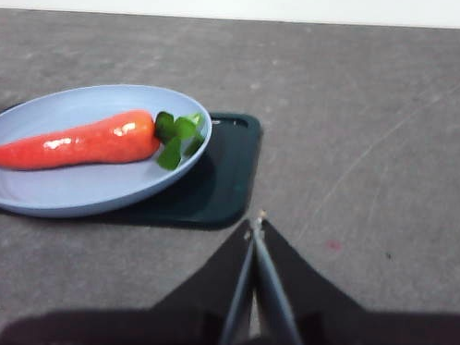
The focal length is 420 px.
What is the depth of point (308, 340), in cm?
6.5
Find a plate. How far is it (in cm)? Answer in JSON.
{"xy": [84, 190], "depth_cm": 32.4}
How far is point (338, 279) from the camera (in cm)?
26.3
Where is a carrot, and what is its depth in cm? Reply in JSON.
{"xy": [123, 137], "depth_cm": 33.3}
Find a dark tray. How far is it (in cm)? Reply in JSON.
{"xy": [209, 199], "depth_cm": 31.8}
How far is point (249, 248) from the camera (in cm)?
10.7
